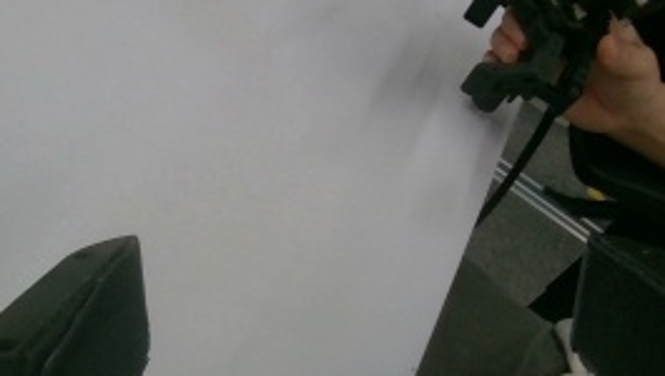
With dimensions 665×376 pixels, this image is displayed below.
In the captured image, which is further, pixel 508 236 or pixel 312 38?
pixel 508 236

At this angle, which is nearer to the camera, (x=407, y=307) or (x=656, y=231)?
(x=407, y=307)

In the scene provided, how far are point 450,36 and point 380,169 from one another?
0.616ft

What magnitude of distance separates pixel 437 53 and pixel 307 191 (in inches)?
8.37

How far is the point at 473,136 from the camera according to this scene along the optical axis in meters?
0.466

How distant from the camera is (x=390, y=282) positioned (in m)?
0.356

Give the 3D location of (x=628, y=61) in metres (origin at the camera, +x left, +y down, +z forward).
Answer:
(-0.204, -0.087, 0.392)

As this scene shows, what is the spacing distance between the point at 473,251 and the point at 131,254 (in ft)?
4.342

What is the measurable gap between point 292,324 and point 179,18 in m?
0.231

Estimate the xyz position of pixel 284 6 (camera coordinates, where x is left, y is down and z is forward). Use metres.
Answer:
(0.038, -0.144, 0.445)

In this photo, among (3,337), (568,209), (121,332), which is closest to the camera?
(3,337)

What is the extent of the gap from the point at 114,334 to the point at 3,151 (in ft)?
0.849

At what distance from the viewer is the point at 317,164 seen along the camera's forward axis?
14.94 inches

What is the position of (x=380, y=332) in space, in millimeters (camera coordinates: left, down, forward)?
(-29, 90, 334)

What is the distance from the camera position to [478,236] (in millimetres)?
1382

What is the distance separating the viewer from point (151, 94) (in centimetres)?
35.0

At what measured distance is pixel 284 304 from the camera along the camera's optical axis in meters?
0.316

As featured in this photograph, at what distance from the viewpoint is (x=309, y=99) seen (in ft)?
1.335

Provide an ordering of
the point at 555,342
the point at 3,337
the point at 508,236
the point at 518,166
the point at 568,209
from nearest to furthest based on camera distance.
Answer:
the point at 3,337 → the point at 555,342 → the point at 518,166 → the point at 508,236 → the point at 568,209

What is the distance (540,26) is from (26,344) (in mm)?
391

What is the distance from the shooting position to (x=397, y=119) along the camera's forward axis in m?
0.436

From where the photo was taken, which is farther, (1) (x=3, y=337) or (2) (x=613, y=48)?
(2) (x=613, y=48)

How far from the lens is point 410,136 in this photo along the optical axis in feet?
1.421
